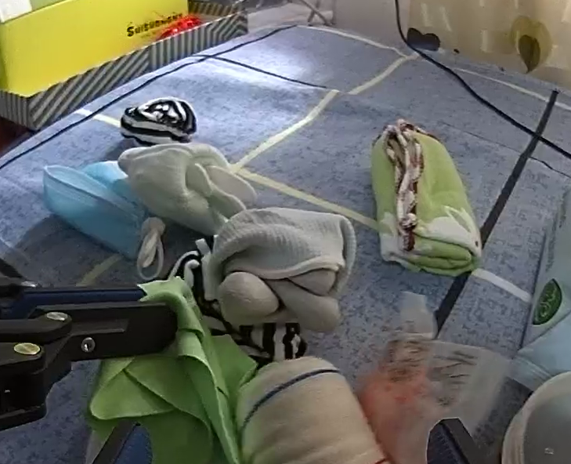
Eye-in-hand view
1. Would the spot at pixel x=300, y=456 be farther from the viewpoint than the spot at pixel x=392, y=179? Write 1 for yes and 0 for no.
0
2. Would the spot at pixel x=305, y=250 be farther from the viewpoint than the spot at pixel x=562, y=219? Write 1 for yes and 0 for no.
0
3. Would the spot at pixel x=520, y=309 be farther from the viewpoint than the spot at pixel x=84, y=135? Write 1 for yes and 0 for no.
0
